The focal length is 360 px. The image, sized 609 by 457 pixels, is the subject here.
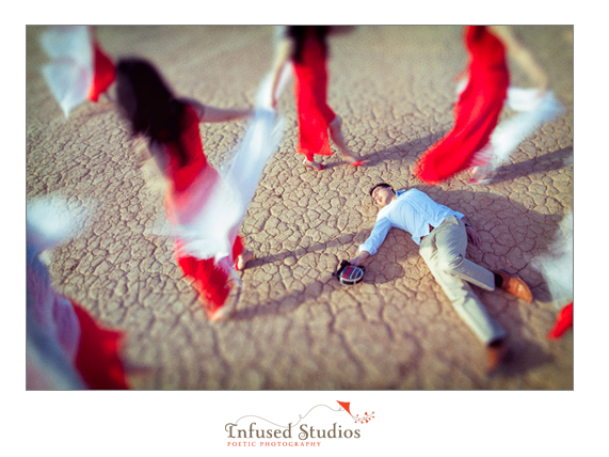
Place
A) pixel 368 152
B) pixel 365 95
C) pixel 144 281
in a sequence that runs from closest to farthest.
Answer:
pixel 144 281 → pixel 368 152 → pixel 365 95

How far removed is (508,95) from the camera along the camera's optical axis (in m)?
2.24

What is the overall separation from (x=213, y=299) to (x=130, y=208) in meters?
1.03

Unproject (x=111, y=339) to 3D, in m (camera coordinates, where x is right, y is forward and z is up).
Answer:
(-0.99, 1.81, -0.56)

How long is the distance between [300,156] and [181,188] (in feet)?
3.77

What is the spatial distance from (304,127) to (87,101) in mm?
1979

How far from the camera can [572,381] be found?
1674mm

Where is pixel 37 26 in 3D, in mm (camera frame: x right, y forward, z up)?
(-1398, 1844, 1059)

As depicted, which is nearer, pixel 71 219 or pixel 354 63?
pixel 71 219

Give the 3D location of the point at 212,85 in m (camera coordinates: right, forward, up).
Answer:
(-0.87, 3.35, 1.34)

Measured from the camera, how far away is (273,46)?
228cm

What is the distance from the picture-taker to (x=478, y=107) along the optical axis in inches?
88.5

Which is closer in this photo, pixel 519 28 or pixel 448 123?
pixel 519 28

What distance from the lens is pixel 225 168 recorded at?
2.17 m

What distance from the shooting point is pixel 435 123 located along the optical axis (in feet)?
9.68

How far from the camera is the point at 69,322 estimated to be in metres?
1.85

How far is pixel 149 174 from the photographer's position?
8.02ft

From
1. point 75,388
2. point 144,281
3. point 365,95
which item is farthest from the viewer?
point 365,95

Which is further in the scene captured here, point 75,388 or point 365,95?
point 365,95

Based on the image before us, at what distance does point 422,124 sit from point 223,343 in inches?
91.2

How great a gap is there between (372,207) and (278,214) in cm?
63

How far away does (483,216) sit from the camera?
2268mm

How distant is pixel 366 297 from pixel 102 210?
188 centimetres
